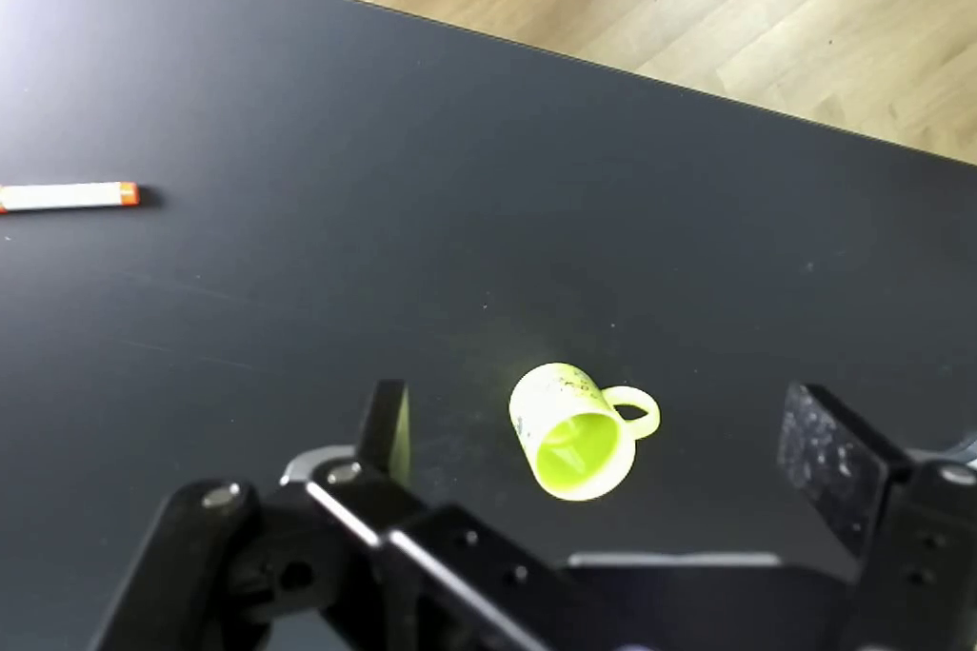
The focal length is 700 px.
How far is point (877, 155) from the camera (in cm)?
61.8
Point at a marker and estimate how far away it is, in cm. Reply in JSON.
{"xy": [33, 199], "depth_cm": 51.3}
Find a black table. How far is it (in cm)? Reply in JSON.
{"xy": [312, 287], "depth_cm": 58.2}
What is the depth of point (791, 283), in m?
0.650
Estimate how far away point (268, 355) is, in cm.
59.6
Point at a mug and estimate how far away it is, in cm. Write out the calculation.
Position in the image: (555, 397)
Opposite edges: (552, 496), (595, 383)
Apparent span = √((595 - 552)² + (496 - 383)²) = 121 px
Real span ≈ 10.1 cm
Distance = focal length · real span / apparent span = 700 · 10.1 / 121 = 58.4 cm
